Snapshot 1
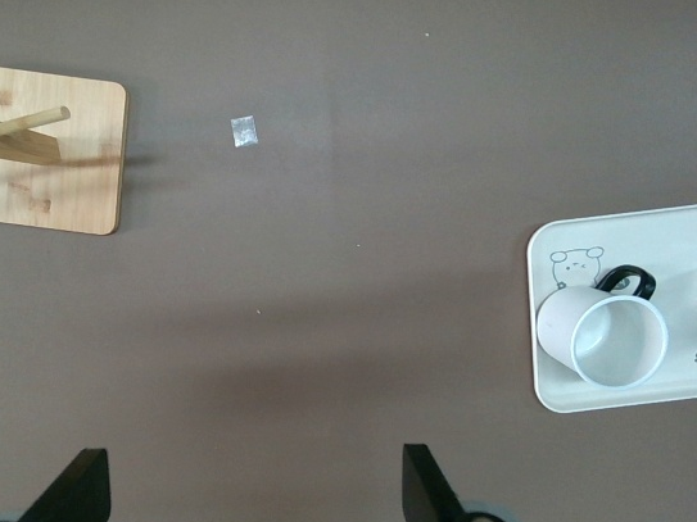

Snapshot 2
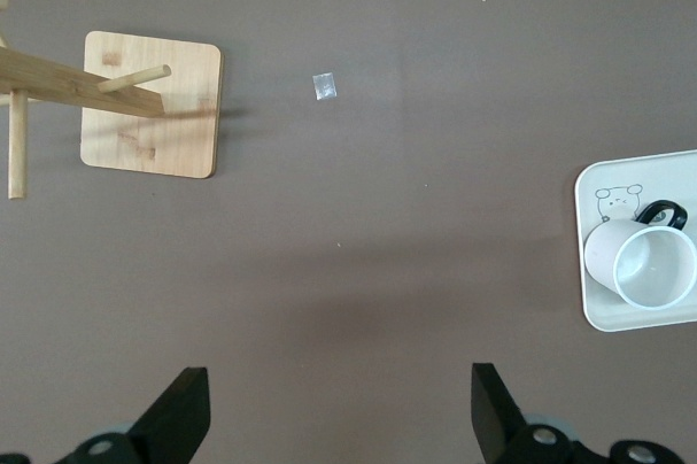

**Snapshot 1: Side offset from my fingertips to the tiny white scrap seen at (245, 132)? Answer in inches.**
Measured sideways from the fingers, the position of the tiny white scrap seen at (245, 132) is 1.5 inches left.

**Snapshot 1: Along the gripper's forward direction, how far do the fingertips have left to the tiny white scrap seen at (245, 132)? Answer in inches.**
The forward offset of the tiny white scrap seen at (245, 132) from the gripper's fingertips along the tool axis is 15.0 inches.

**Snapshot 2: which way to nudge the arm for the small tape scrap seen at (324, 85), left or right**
To grasp the small tape scrap seen at (324, 85), the jaws have to slide left.

